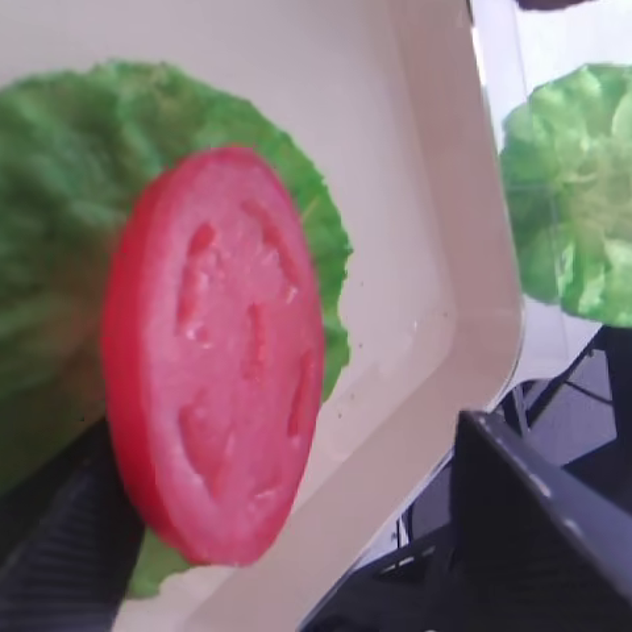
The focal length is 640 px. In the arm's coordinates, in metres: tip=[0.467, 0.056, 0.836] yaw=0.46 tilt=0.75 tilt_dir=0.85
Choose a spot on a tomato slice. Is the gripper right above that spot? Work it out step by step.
Tomato slice: at (217, 410)
Spot straight below the gripper: (297, 433)
Gap right in the image ≈ -0.024 m
Gap up in the image ≈ 0.012 m
Image right, in the arm's axes = (cos(yaw), sin(yaw)) = (cos(0.46), sin(0.46)) = (0.896, 0.444)
Image up, in the arm's axes = (-sin(yaw), cos(yaw)) = (-0.444, 0.896)
Move = gap right * image right + gap up * image up = -0.024 * (0.896, 0.444) + 0.012 * (-0.444, 0.896) = (-0.027, 0.000) m
Target = tip + move = (0.467, 0.056) + (-0.027, 0.000) = (0.440, 0.056) m
Length of the move = sqrt((-0.027)^2 + 0.000^2) = 0.027 m
Lined up (within 0.02 m)? 0.027 >= 0.02, so no
